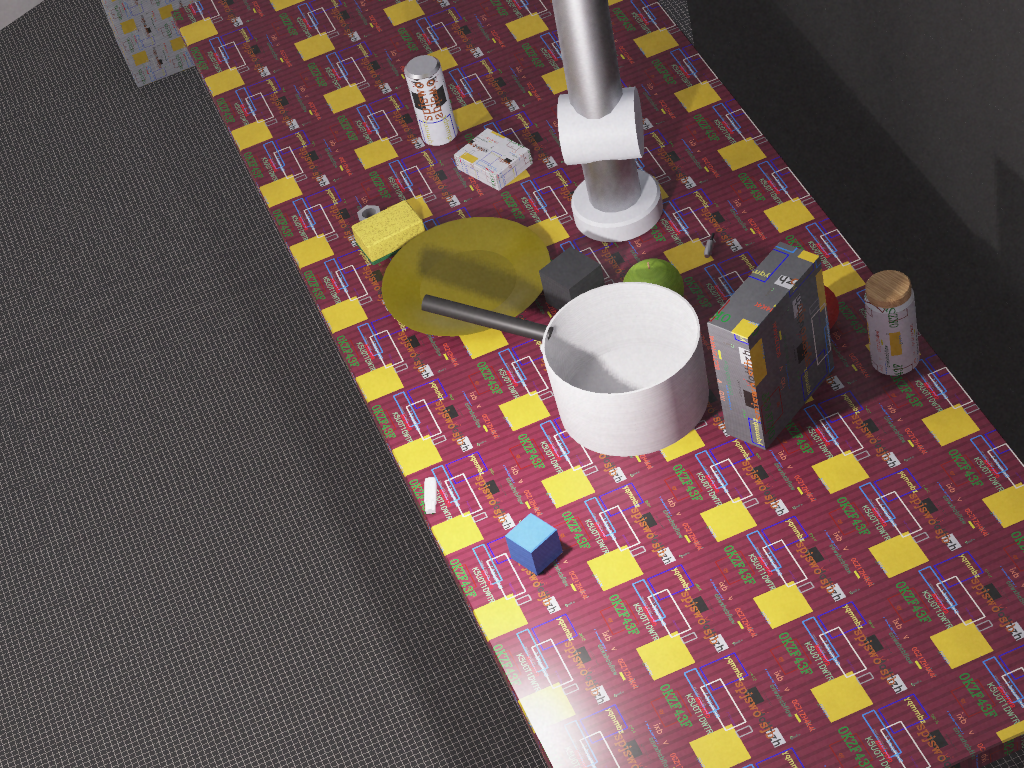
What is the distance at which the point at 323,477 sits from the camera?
4082 mm

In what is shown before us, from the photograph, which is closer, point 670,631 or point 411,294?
point 670,631

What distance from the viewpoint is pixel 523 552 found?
287.1 centimetres

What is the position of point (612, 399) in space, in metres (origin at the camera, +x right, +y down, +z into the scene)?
(0.123, 0.019, 2.918)

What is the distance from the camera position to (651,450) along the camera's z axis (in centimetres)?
298.9

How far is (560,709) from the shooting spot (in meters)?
2.740

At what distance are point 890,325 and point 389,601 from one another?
3.990 ft

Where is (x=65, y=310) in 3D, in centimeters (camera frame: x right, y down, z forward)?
(-84.6, -13.9, 451.1)

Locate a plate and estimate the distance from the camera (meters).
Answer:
(465, 272), 3.284 meters

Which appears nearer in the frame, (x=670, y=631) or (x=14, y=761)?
(x=670, y=631)

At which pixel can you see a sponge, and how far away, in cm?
(387, 231), 332.3 cm

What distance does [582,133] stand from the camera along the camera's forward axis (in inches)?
124.51

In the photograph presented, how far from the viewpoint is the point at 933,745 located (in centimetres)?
261.3

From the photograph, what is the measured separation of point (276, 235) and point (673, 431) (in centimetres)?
173.4

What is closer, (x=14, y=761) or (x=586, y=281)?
(x=586, y=281)

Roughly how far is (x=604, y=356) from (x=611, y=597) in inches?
15.86

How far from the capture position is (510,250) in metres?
3.292

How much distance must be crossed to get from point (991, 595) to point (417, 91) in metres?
1.171

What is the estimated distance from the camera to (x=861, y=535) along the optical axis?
2.837m
